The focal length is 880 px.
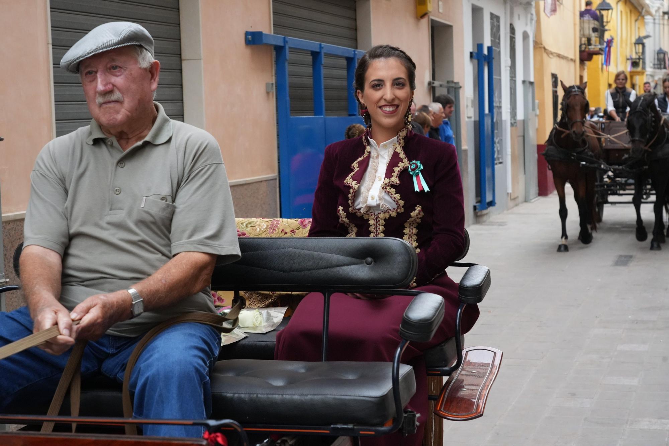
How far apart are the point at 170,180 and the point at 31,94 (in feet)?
9.97

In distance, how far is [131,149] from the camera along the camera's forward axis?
3.27m

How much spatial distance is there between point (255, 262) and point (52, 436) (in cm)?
146

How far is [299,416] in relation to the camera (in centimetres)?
280

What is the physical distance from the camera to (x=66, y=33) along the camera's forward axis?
6.55 meters

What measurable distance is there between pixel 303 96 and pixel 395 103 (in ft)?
21.5

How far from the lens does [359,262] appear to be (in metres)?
3.53

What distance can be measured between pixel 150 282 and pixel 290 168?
21.6 ft

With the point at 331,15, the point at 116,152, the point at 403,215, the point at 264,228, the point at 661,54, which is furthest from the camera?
the point at 661,54

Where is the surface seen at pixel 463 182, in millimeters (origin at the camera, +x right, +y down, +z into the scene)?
(2243, -708, 15227)

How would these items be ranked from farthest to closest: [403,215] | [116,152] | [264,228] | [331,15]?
[331,15] > [264,228] > [403,215] > [116,152]

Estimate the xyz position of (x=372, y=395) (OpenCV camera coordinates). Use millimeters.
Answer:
(119, 538, 2742)

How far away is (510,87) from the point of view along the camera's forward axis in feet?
64.2

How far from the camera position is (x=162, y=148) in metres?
3.31

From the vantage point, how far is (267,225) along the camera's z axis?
17.8ft

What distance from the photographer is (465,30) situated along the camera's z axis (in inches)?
648

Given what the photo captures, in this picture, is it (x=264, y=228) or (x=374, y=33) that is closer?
(x=264, y=228)

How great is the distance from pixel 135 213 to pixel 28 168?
9.70 ft

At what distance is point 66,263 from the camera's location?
3270 millimetres

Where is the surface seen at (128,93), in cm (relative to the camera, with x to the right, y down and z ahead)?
(-77, -49, 329)

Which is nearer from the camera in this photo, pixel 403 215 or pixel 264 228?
pixel 403 215

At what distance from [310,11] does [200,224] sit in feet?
25.8

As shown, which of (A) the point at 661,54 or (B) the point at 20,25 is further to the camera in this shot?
(A) the point at 661,54
